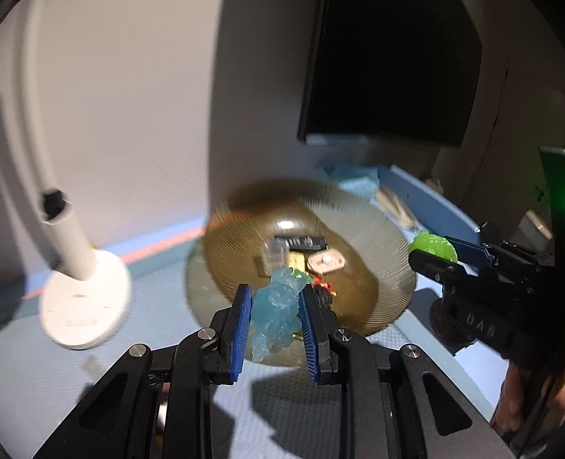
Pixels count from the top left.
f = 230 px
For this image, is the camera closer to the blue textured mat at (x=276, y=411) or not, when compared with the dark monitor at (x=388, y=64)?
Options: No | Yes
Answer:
Yes
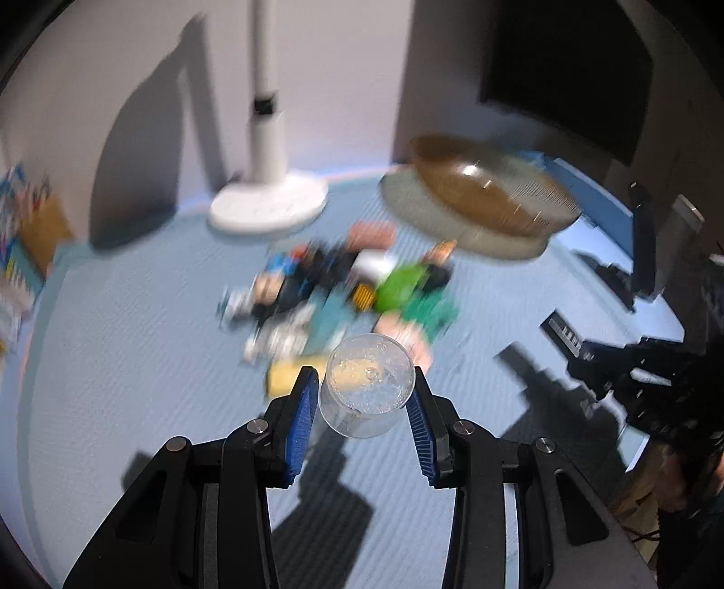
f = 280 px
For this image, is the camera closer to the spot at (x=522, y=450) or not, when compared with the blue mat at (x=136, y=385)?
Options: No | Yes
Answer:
Yes
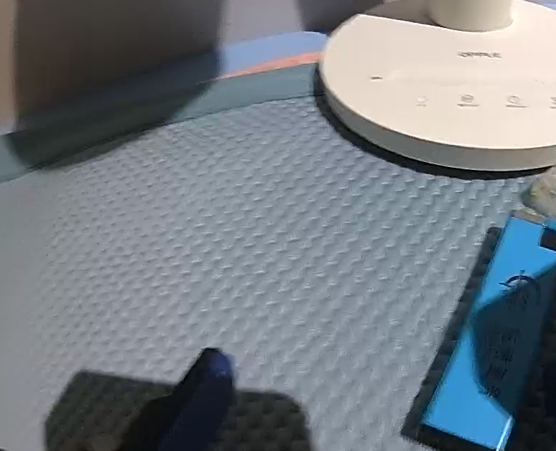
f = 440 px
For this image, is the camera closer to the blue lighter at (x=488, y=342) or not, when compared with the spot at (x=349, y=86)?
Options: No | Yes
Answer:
Yes
